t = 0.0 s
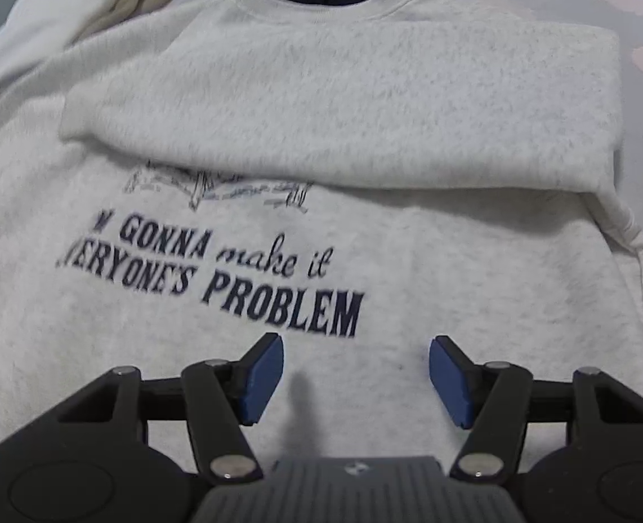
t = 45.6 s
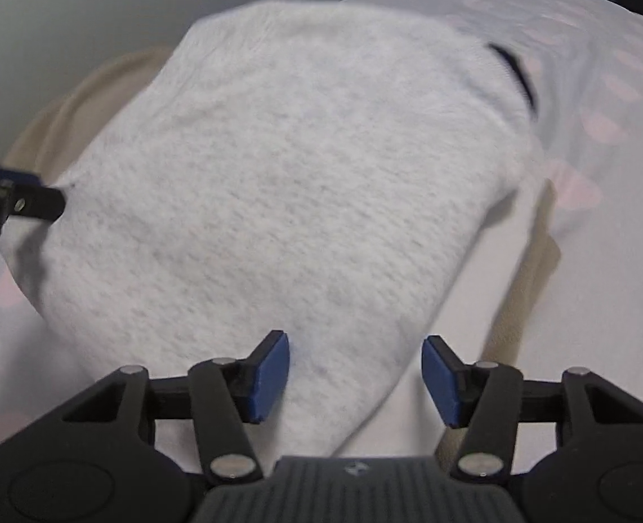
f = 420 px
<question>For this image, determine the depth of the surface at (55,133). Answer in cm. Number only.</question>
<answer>33.1</answer>
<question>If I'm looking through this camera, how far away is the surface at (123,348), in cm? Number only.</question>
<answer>13.7</answer>
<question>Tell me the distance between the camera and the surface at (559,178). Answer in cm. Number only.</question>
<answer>35.2</answer>
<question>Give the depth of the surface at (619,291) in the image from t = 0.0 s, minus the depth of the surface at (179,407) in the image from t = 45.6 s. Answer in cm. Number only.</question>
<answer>5.9</answer>
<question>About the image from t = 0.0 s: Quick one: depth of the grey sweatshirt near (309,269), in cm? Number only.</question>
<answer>19.4</answer>
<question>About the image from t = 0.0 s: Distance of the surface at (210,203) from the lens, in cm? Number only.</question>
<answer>23.8</answer>
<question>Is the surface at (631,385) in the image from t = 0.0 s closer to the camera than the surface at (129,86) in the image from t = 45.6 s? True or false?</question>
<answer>true</answer>
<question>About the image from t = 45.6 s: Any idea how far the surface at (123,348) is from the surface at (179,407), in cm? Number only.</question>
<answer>6.7</answer>
